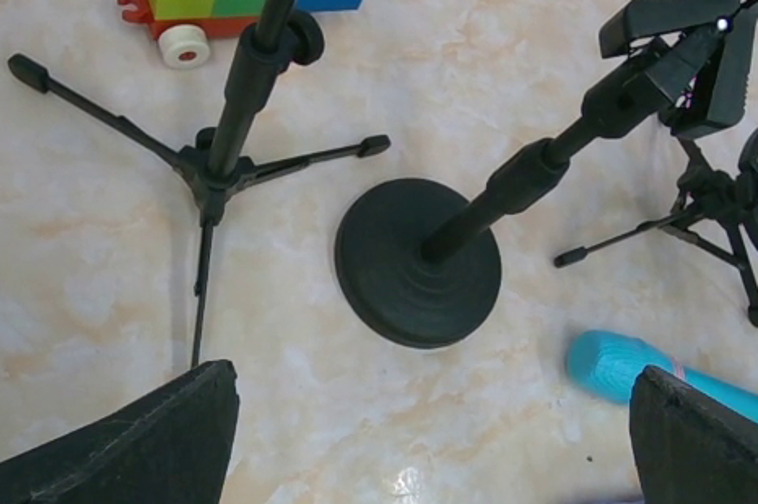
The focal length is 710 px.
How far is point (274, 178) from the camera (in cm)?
42.0
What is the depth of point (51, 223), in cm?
36.6
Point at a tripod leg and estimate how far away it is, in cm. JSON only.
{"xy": [28, 72], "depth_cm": 37.1}
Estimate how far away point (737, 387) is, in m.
0.490
